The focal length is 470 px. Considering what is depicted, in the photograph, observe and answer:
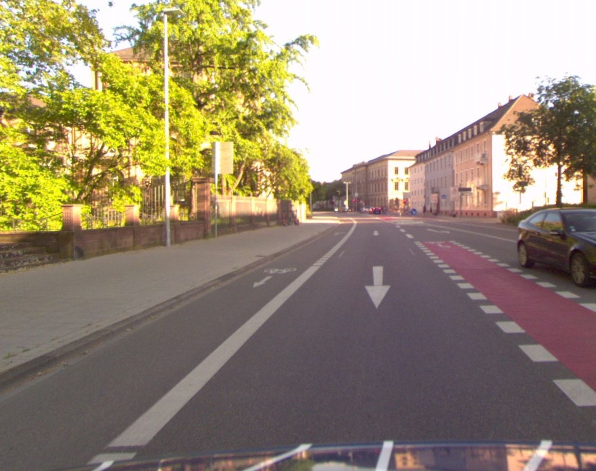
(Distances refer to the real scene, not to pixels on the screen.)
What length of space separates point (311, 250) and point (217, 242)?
4526mm

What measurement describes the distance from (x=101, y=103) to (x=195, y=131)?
3.09 m

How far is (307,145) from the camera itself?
1533 inches

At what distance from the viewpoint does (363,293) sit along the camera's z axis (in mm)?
8859

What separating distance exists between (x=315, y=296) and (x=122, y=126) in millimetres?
10399

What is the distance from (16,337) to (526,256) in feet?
30.4

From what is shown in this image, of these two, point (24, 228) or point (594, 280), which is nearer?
point (594, 280)

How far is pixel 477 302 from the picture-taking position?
7.38 m

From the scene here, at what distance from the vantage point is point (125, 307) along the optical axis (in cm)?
838

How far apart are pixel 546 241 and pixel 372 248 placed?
9.27 m

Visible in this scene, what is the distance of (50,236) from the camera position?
1376 cm

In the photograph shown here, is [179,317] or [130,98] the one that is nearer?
[179,317]

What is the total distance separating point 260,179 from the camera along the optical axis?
4171 cm

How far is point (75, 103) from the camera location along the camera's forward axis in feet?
55.3

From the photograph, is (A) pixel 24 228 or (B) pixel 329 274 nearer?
(B) pixel 329 274

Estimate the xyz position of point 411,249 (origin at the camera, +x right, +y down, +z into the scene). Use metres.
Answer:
(4.35, 0.51, 17.04)

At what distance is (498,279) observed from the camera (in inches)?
376

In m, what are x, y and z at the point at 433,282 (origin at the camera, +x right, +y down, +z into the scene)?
(2.90, 0.99, 9.56)

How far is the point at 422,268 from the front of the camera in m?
11.8

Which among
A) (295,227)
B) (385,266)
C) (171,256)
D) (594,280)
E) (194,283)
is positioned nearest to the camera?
(594,280)

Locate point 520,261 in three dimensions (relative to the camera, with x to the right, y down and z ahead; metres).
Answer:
(5.48, 0.67, 10.63)

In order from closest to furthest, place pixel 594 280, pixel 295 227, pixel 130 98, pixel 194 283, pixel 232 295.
pixel 594 280
pixel 232 295
pixel 194 283
pixel 130 98
pixel 295 227

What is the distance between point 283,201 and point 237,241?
16.2 meters
